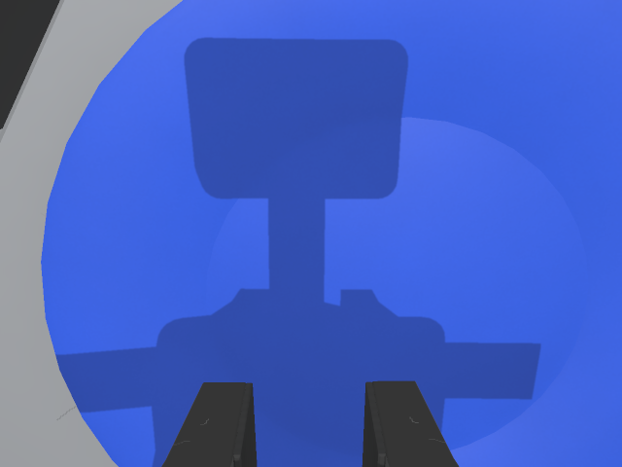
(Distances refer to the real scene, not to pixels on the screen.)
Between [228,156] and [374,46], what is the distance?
48mm

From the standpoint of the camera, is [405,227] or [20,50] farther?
[20,50]

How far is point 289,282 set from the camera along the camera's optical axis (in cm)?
15.5

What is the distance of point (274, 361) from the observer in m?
0.17

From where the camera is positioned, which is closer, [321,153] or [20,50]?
[321,153]

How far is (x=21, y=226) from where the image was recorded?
0.16 m

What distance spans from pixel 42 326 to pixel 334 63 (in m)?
0.13

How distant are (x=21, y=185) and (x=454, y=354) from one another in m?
0.14

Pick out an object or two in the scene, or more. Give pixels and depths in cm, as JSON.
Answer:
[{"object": "plate", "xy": [350, 228], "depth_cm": 14.8}]

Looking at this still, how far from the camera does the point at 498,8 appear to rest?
0.12 meters

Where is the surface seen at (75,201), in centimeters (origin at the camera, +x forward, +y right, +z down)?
(13.6, -6.4, -0.9)

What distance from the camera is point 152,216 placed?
142 mm

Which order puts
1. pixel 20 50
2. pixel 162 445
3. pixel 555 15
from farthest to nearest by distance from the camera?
pixel 20 50
pixel 162 445
pixel 555 15

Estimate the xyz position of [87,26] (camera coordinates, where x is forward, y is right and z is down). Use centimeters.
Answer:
(13.6, -6.1, -5.6)

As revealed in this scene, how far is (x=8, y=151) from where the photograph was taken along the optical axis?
14.9cm

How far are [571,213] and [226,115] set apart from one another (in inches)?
4.00

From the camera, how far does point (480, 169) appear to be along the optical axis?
14.1 cm

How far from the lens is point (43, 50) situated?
0.14m
